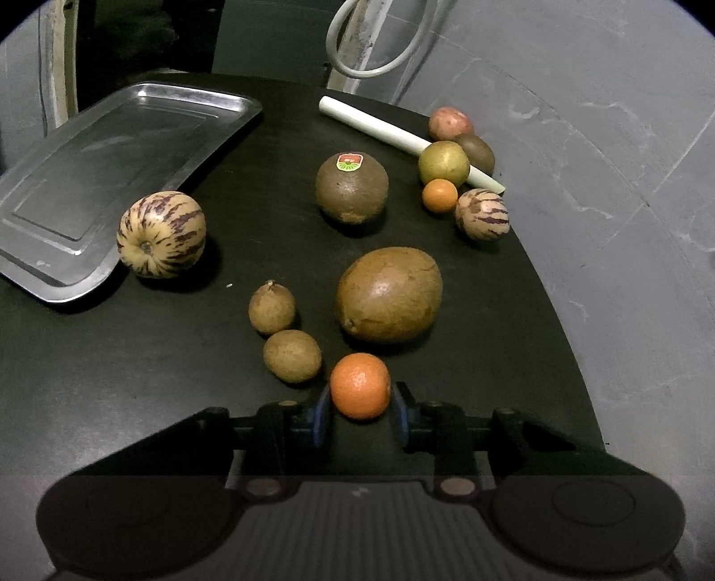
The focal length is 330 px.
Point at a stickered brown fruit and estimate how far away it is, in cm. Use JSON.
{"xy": [351, 188], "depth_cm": 22.6}
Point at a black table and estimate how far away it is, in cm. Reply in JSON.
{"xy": [133, 357], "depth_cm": 14.9}
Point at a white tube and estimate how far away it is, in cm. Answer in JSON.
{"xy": [380, 130], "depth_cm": 35.0}
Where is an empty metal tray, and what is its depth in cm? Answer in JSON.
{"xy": [90, 178], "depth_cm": 19.9}
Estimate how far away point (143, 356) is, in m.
0.152
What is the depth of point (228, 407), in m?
0.156
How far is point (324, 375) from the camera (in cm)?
18.5
